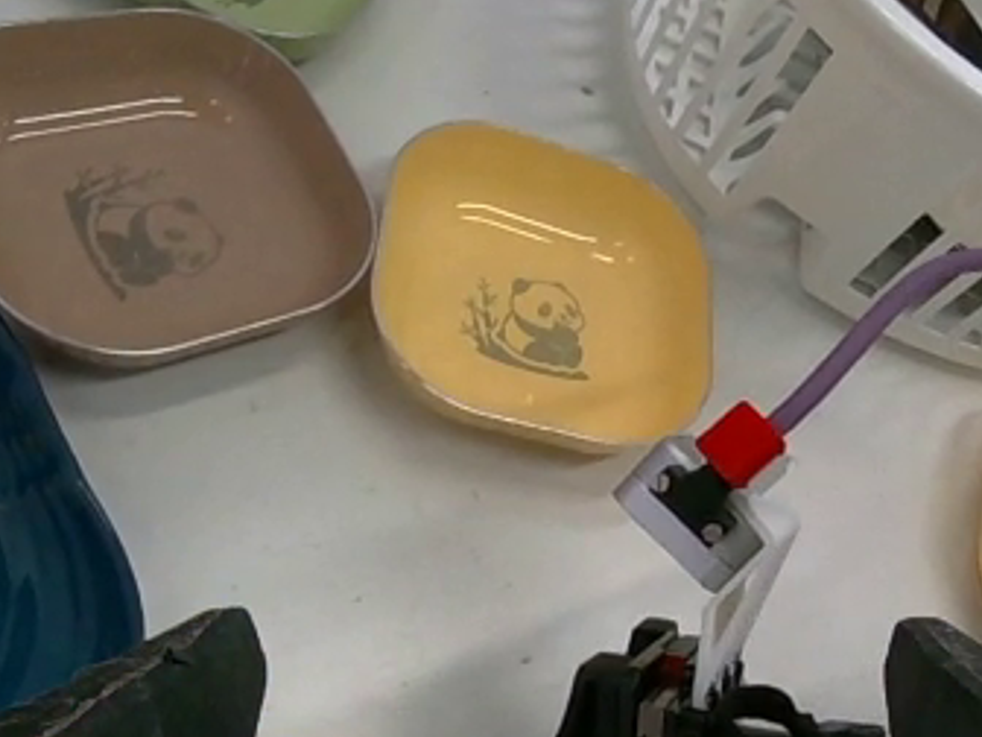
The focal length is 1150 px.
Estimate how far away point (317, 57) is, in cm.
50.9
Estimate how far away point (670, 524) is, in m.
0.306
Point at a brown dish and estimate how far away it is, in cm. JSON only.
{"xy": [153, 194], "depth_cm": 44.2}
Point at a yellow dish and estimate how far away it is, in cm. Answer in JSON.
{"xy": [536, 279], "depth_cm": 50.0}
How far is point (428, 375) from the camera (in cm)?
45.5
